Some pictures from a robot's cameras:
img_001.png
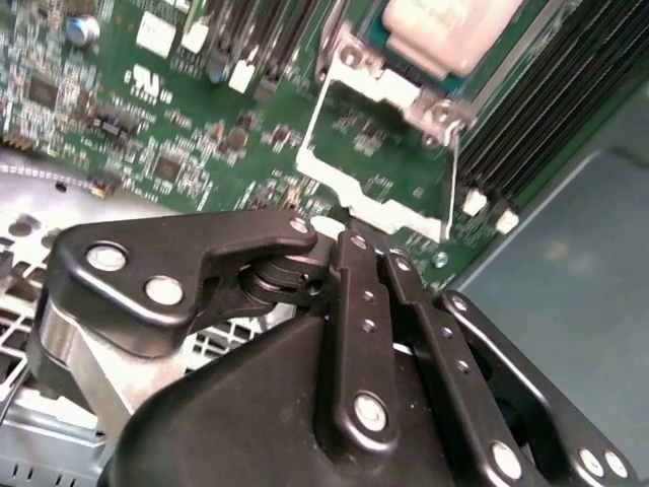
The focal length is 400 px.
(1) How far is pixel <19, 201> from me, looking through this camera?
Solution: 0.215 m.
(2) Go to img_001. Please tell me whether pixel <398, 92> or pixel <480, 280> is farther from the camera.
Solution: Pixel <480, 280>.
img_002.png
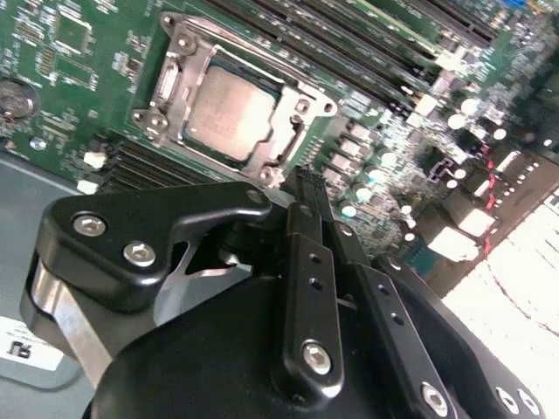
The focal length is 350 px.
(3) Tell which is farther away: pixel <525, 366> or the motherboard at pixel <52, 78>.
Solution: The motherboard at pixel <52, 78>.
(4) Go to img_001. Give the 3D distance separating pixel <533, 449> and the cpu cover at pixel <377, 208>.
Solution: 0.131 m.
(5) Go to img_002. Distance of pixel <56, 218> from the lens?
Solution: 0.069 m.
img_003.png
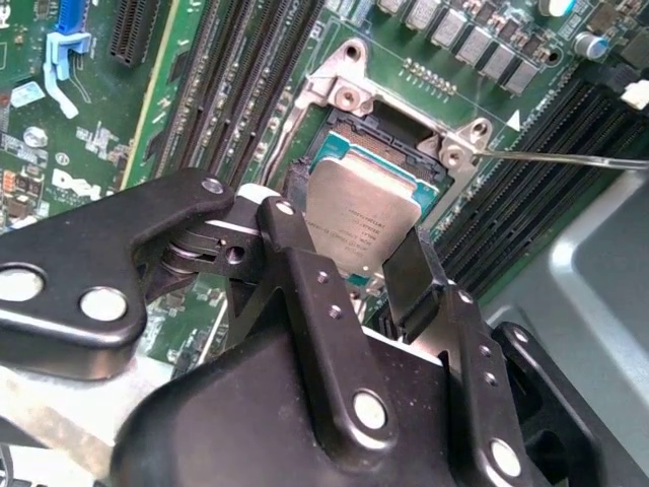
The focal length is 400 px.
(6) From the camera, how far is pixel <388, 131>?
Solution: 0.151 m.
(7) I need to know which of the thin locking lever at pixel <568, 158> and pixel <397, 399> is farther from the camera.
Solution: The thin locking lever at pixel <568, 158>.
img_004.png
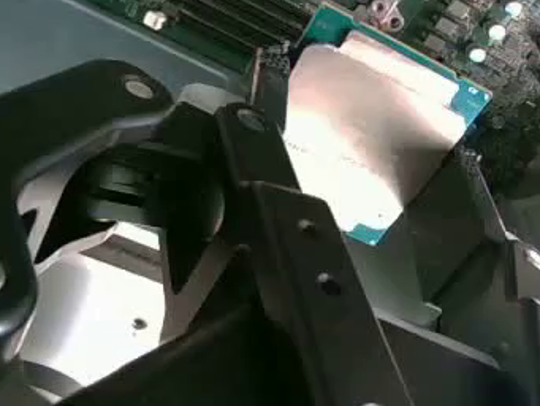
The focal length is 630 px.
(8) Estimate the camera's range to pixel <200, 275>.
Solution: 0.103 m.
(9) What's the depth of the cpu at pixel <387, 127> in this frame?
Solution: 0.152 m.
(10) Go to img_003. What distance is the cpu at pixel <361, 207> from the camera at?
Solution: 0.146 m.
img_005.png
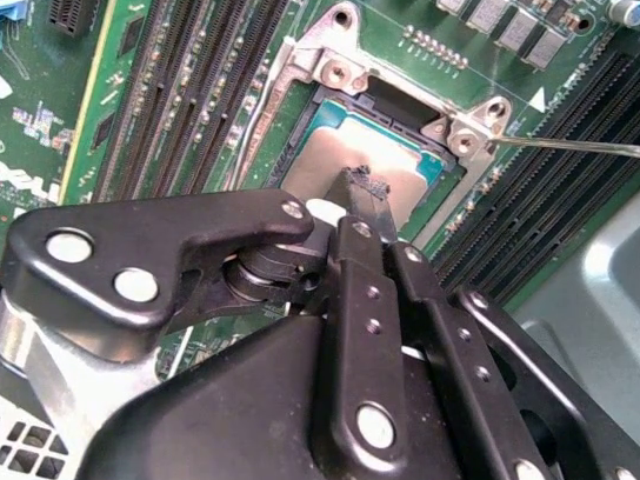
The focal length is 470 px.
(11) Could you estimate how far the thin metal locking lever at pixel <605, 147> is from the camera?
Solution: 0.108 m.
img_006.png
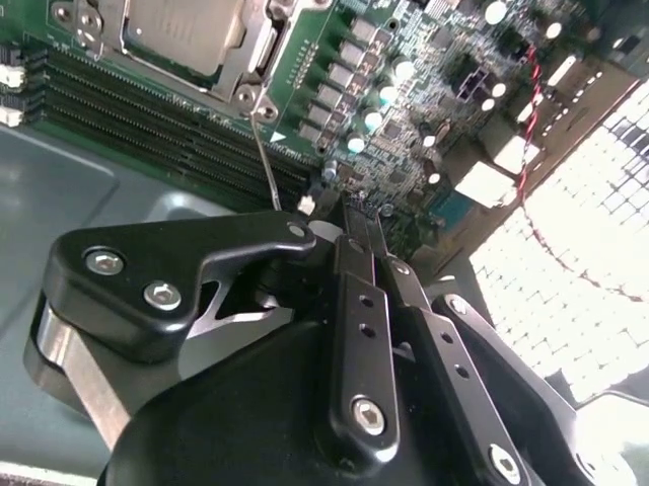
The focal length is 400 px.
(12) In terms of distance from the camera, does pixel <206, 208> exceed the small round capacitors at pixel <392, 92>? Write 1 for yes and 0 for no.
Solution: 1
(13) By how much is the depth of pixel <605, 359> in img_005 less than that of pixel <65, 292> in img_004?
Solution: 0.261 m.
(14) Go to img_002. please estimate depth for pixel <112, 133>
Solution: 0.207 m.
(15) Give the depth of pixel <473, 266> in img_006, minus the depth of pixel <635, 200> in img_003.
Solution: 0.037 m.
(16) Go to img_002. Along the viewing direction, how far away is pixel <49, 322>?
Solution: 0.077 m.
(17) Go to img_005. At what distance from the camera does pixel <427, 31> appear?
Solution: 0.132 m.
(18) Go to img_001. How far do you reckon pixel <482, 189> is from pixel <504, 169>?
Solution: 0.014 m.
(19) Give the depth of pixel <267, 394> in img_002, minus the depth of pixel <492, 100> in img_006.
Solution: -0.116 m.
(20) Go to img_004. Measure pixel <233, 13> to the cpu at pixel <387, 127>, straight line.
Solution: 0.181 m.
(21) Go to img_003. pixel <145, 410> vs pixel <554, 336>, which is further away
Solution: Pixel <554, 336>.
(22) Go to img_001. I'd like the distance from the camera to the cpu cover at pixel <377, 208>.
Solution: 0.202 m.
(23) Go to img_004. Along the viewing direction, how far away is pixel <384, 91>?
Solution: 0.151 m.
